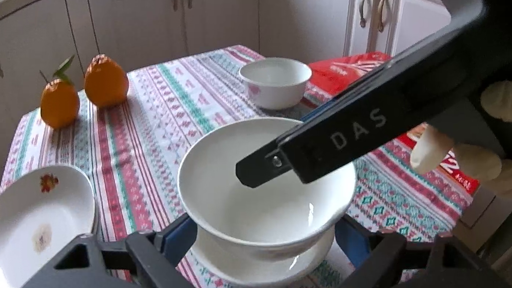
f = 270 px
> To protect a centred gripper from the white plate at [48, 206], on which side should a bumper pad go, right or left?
Left.
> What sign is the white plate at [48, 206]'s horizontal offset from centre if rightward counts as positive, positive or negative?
Negative.
